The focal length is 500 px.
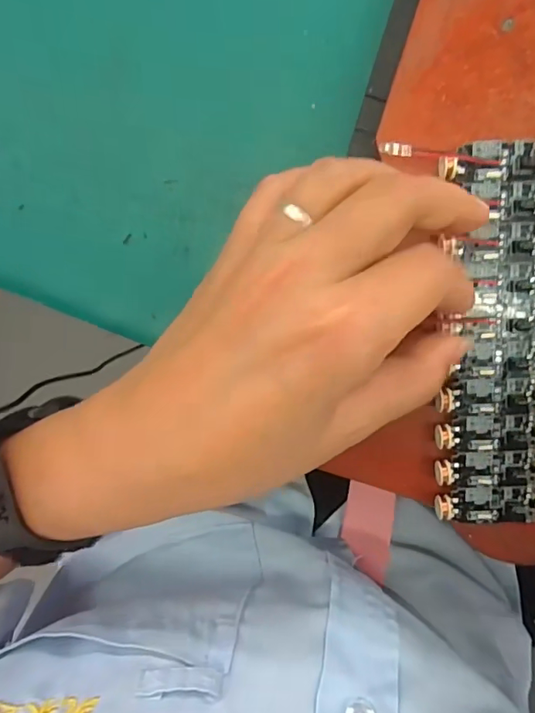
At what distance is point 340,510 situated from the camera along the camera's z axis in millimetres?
326

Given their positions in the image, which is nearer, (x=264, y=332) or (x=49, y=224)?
(x=264, y=332)

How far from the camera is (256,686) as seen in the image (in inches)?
7.57

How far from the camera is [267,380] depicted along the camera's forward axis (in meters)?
0.14

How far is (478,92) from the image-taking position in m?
0.19

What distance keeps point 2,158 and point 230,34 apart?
132mm

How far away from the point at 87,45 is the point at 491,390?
0.821ft

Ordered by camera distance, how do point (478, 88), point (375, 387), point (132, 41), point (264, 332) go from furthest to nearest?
point (132, 41), point (478, 88), point (375, 387), point (264, 332)

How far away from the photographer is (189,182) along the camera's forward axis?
0.804 ft

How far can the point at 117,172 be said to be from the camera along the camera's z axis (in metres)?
0.25

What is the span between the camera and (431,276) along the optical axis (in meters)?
0.15

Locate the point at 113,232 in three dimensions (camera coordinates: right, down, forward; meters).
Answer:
(-0.079, -0.064, 0.255)

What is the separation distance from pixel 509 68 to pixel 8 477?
24.7 centimetres

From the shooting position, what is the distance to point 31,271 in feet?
0.85

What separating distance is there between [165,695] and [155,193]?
0.21m

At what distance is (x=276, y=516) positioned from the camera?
0.33 meters

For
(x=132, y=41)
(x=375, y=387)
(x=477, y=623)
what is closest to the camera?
(x=375, y=387)

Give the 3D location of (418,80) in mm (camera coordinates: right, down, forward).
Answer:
(60, -110, 191)

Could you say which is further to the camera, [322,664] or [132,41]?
[132,41]

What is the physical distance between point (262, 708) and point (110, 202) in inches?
9.00

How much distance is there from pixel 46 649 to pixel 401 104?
0.858ft

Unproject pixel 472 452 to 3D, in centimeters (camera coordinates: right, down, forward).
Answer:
(8.7, 4.0, 21.5)
